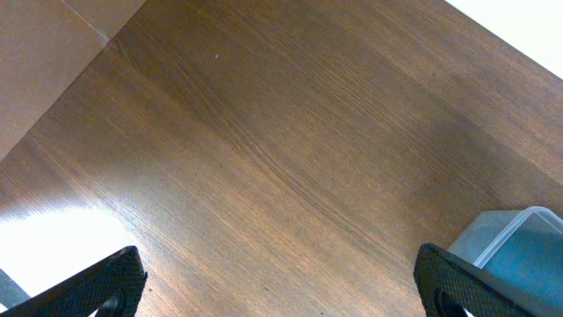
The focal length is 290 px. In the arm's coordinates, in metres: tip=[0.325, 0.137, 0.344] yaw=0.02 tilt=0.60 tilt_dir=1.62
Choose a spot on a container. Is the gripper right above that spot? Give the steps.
Container: pixel (530, 243)
Going straight down, the gripper lands at: (286, 213)
Error right in the picture ≈ 0.324 m
Error up in the picture ≈ -0.033 m
Picture right, in the arm's axes = (cos(yaw), sin(yaw)) = (cos(0.02), sin(0.02)) = (1.000, 0.020)
Picture up, in the arm's axes = (-sin(yaw), cos(yaw)) = (-0.020, 1.000)
Move = error right × picture right + error up × picture up = 0.324 × (1.000, 0.020) + (-0.033) × (-0.020, 1.000) = (0.325, -0.027) m
Goal = tip + move = (0.325, 0.137) + (0.325, -0.027) = (0.650, 0.110) m
Distance to move = √(0.325² + (-0.027)²) = 0.326 m
Lined up (within 0.02 m)? 0.326 ≥ 0.02, so no
